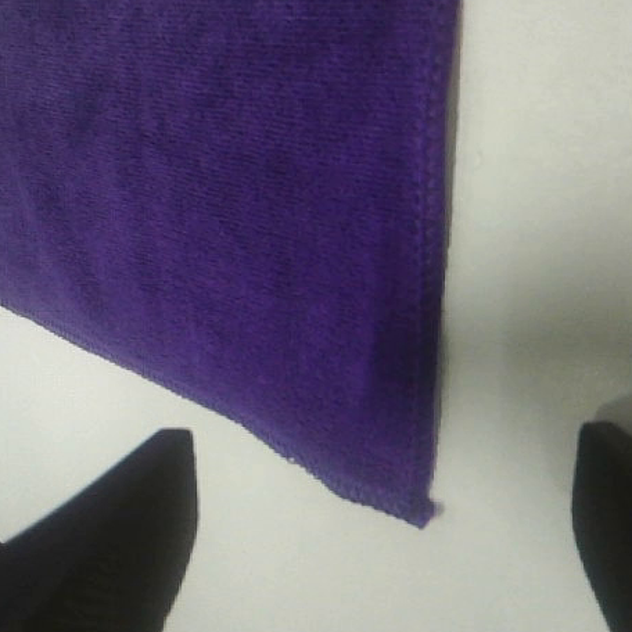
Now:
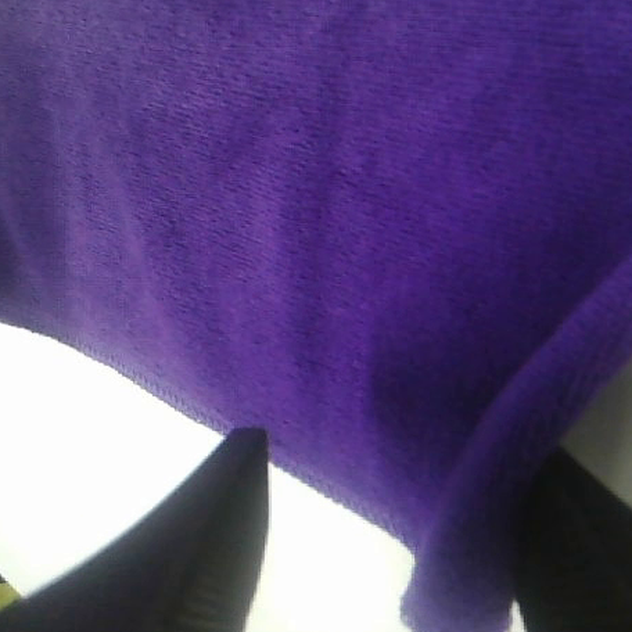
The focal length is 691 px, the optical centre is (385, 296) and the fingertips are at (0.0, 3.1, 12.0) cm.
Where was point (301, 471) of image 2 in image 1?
[153, 375]
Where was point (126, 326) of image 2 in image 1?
[34, 281]
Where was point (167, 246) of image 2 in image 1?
[49, 209]
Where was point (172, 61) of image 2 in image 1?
[35, 63]
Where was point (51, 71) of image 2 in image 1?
out of view
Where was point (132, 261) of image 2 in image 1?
[30, 226]
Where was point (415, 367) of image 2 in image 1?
[211, 277]
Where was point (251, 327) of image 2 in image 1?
[110, 266]
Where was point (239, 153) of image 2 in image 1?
[84, 129]
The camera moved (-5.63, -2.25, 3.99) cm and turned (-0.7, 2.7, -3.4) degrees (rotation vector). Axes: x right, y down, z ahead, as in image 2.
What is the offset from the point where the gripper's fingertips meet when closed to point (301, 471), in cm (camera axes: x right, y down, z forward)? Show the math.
In image 1: (153, 375)
Lens distortion: small
Without the rotation = (153, 375) rotated by (0.7, -2.7, 3.4) degrees = (112, 353)
Parallax in x = 112 - 301 = -189 px
Pixels from centre = 112 - 385 = -273 px
Depth = (focal length * move right - pixels from centre * move ahead) / parallax = (691 * (-5.63) - (-273) * 3.99) / (-189) = (-3890.33 - (-1089.27)) / (-189) = -2801.06 / (-189) = 14.8 cm
Right of the camera = (x - centre x) * depth / focal length = (301 - 385) * 14.8 / 691 = -1.8 cm
Down from the camera = (y - centre y) * depth / focal length = (471 - 296) * 14.8 / 691 = 3.7 cm
Offset = (right, down, depth) - fingertips = (-1.8, 3.7, 14.8) - (0.0, 3.1, 12.0) = (-1.8, 0.6, 2.8) cm
Between the fingers? no
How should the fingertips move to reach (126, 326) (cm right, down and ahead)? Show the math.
In image 1: (34, 281)
Lens distortion: small
Without the rotation = (34, 281) rotated by (0.7, -2.7, 3.4) degrees = (-6, 250)
Parallax in x = -6 - 126 = -132 px
Pixels from centre = -6 - 385 = -391 px
Depth = (focal length * move right - pixels from centre * move ahead) / parallax = (691 * (-5.63) - (-391) * 3.99) / (-132) = (-3890.33 - (-1560.09)) / (-132) = -2330.24 / (-132) = 17.7 cm
Right of the camera = (x - centre x) * depth / focal length = (126 - 385) * 17.7 / 691 = -6.6 cm
Down from the camera = (y - centre y) * depth / focal length = (326 - 296) * 17.7 / 691 = 0.8 cm
Offset = (right, down, depth) - fingertips = (-6.6, 0.8, 17.7) - (0.0, 3.1, 12.0) = (-6.6, -2.3, 5.7) cm
Between the fingers? no
